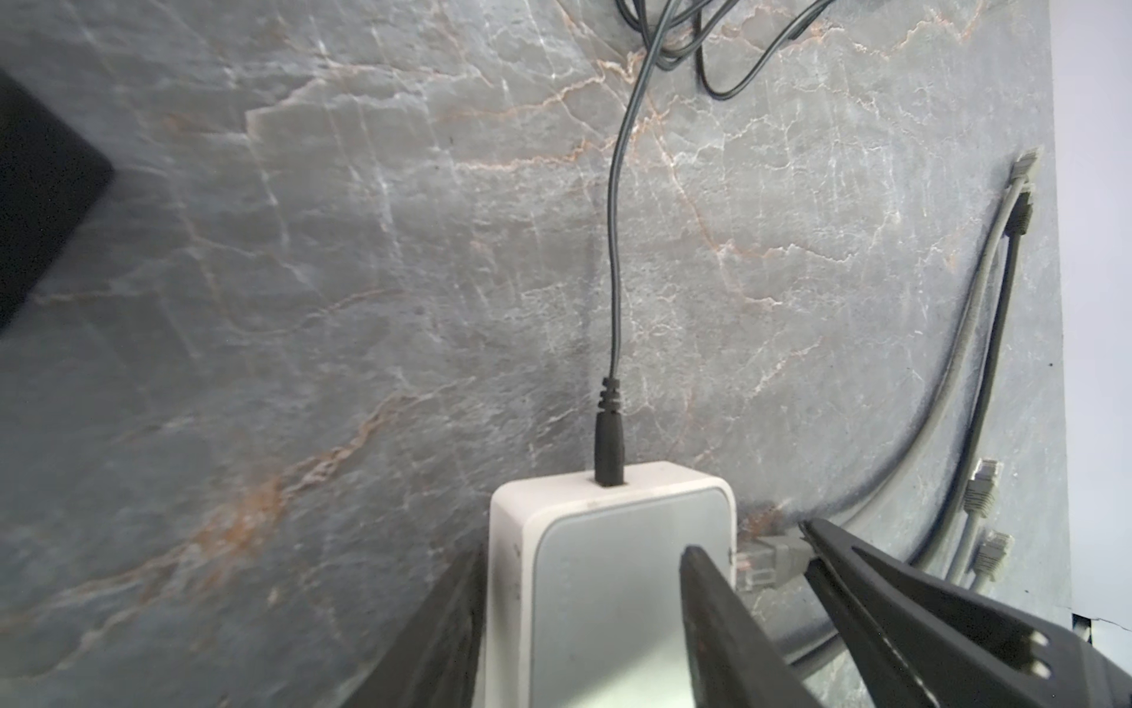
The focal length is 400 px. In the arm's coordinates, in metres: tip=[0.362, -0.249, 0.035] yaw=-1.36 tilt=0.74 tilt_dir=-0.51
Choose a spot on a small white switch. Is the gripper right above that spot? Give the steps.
Small white switch: at (612, 583)
Where the gripper would land: (569, 579)
Offset right in the picture: about 0.009 m
Offset up in the picture: about -0.002 m
Picture right, in the arm's axes = (cos(yaw), sin(yaw)) = (cos(-1.36), sin(-1.36)) = (0.209, -0.978)
Picture up, in the arm's axes = (-sin(yaw), cos(yaw)) = (0.978, 0.209)
Move = offset right * picture right + offset up * picture up = 0.009 * (0.209, -0.978) + (-0.002) * (0.978, 0.209) = (0.000, -0.009) m
Target = tip + move = (0.362, -0.249) + (0.000, -0.009) = (0.362, -0.258) m
Distance to move = sqrt(0.000^2 + (-0.009)^2) = 0.009 m
Lined up (within 0.02 m)? 0.009 < 0.02, so yes
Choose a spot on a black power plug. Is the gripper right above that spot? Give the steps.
Black power plug: at (611, 447)
Where the gripper would land: (569, 579)
Offset right in the picture: about 0.015 m
Offset up in the picture: about 0.026 m
Picture right, in the arm's axes = (cos(yaw), sin(yaw)) = (cos(-1.36), sin(-1.36)) = (0.209, -0.978)
Picture up, in the arm's axes = (-sin(yaw), cos(yaw)) = (0.978, 0.209)
Move = offset right * picture right + offset up * picture up = 0.015 * (0.209, -0.978) + 0.026 * (0.978, 0.209) = (0.029, -0.009) m
Target = tip + move = (0.362, -0.249) + (0.029, -0.009) = (0.391, -0.258) m
Distance to move = sqrt(0.029^2 + (-0.009)^2) = 0.030 m
Lined up (within 0.02 m)? 0.030 >= 0.02, so no
